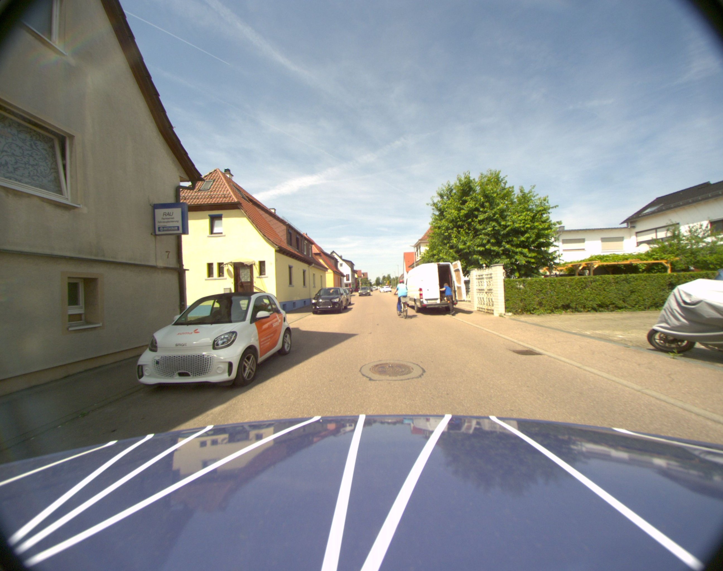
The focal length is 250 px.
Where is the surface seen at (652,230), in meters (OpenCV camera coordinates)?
(28.98, -5.83, 25.46)

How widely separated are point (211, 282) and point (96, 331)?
1032 cm

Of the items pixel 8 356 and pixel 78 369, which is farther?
pixel 78 369

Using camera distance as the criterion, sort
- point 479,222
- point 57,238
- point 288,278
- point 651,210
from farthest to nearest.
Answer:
point 651,210 > point 288,278 > point 479,222 > point 57,238

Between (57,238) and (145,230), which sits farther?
(145,230)

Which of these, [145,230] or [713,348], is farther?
[145,230]

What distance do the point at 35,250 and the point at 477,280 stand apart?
1473 cm

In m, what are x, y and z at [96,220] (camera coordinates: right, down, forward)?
(-5.36, -1.37, 5.12)

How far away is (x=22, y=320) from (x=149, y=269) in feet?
8.30

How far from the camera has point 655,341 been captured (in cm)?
502

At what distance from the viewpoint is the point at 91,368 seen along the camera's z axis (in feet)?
16.1

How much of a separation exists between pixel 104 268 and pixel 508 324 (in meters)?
11.6

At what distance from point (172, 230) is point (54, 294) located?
8.11 feet

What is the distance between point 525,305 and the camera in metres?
10.9

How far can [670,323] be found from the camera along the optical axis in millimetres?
4635

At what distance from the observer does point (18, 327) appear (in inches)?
154

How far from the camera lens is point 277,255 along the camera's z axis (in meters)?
14.8

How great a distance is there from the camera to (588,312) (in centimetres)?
1087

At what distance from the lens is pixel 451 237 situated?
49.2ft

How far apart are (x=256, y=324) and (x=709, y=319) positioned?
7.52m

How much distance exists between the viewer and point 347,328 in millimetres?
10337

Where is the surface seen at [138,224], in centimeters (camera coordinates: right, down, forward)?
(-534, -152, 605)

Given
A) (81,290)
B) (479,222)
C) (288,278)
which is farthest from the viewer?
(288,278)
